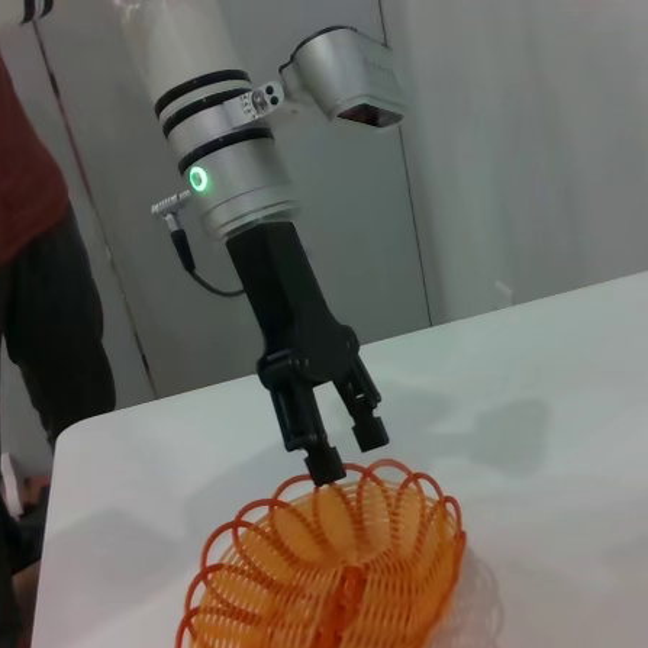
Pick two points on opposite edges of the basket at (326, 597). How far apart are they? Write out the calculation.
Actual span ≈ 13.7 cm
Edges: (196, 578), (458, 578)
Span in the image = 458 - 196 = 262 px
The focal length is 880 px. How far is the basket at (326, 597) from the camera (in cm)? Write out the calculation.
Distance = focal length · actual span / span in the image = 880 · 13.7 / 262 = 46.0 cm
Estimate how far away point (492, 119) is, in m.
1.576
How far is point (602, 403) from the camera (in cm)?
65.4
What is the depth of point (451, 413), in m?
0.671
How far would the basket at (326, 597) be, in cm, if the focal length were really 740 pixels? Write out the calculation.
Distance = focal length · actual span / span in the image = 740 · 13.7 / 262 = 38.7 cm
